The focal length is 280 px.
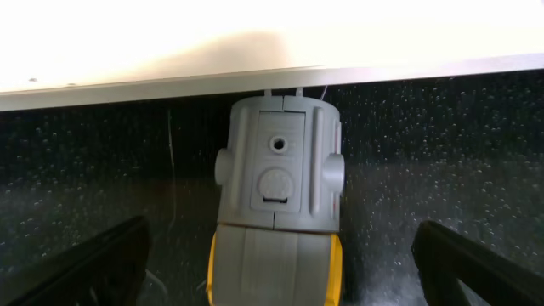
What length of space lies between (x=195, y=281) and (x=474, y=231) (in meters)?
0.156

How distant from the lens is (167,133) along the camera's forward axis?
0.177 m

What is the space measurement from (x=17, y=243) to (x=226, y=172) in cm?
16.1

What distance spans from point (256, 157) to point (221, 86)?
0.027 m

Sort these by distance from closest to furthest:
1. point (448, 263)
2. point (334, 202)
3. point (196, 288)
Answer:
point (448, 263) < point (334, 202) < point (196, 288)

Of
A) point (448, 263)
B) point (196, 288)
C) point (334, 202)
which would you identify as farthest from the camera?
point (196, 288)

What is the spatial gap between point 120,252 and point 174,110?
11.7 centimetres

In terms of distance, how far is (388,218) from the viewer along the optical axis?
15.4 cm

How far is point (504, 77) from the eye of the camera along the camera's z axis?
16.9 centimetres

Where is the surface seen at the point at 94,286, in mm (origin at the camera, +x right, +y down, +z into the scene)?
(-45, 35, 71)

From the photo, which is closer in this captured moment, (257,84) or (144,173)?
(257,84)

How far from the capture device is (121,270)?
84 mm

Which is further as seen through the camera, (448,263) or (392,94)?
(392,94)

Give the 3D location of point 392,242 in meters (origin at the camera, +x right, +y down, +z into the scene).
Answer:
(0.069, 0.049, 0.151)

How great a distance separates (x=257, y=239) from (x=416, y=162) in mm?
118

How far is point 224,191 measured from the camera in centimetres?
9.9

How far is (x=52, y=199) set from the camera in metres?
0.173

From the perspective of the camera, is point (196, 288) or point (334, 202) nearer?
point (334, 202)

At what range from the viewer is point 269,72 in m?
0.084

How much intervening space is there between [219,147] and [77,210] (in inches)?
3.81

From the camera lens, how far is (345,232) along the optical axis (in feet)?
0.505

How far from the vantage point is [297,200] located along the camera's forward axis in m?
0.093

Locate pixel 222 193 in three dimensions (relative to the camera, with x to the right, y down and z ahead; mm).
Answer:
(-16, 14, 100)
